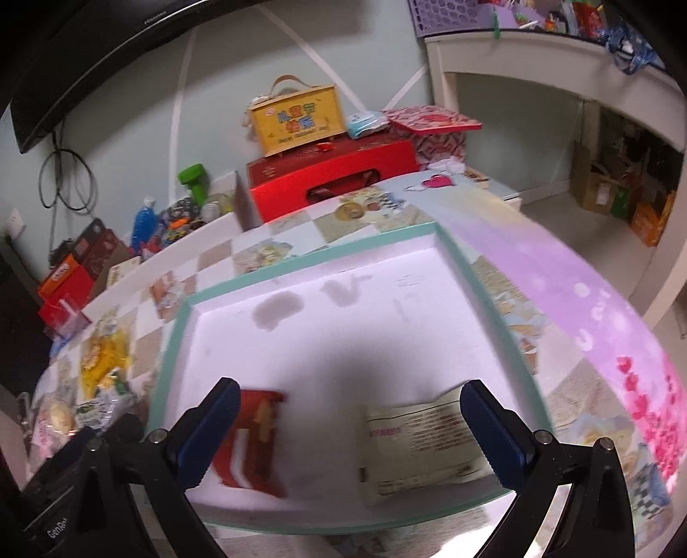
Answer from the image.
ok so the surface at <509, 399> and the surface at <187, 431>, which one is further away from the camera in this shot The surface at <509, 399>.
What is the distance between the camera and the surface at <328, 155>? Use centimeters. 45.9 cm.
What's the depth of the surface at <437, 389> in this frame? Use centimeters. 17.0 cm.
